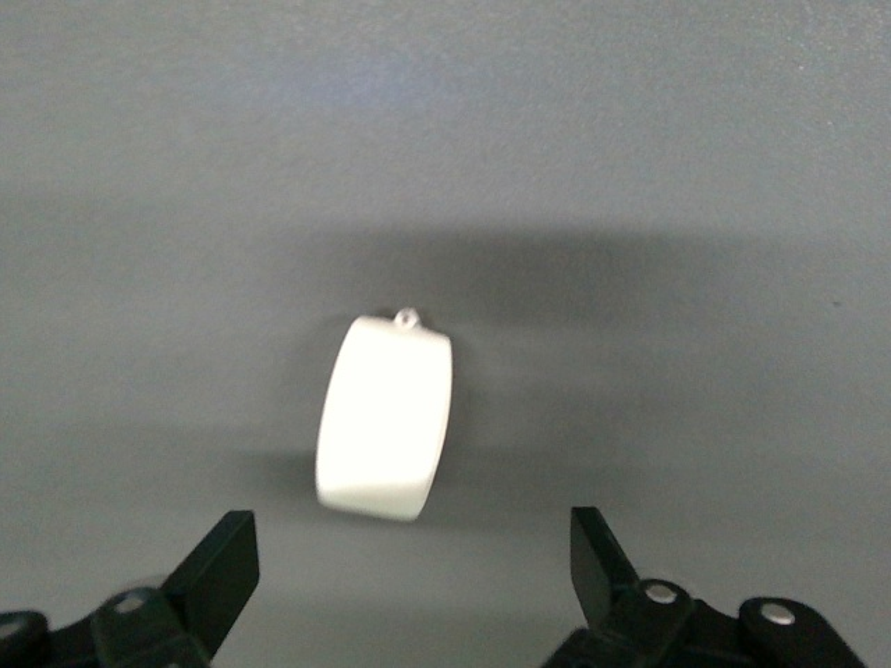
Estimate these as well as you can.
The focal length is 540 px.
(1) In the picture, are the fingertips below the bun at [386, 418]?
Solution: Yes.
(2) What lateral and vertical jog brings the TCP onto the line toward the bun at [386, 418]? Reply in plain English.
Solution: Before approaching the bun at [386, 418], the arm must first move 0.8 cm to the left and 4.1 cm up.
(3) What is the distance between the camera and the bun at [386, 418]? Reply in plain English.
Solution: The z-distance from the camera to the bun at [386, 418] is 15.4 cm.
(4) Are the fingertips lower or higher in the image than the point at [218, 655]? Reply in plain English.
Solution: The fingertips are higher in the image.
